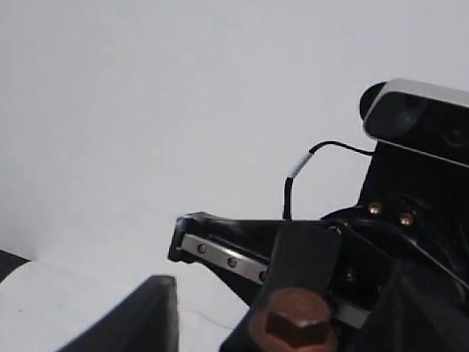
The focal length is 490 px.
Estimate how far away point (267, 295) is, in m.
0.127
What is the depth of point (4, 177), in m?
0.712
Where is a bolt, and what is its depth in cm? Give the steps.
Position in the image: (297, 320)
Opposite edges: (266, 318), (329, 318)
Size in pixels = 329 - 266 = 63 px
True size: about 1.5 cm
Depth = focal length * true size / size in pixels = 490 * 1.5 / 63 = 11.7 cm
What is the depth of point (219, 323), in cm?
79.3
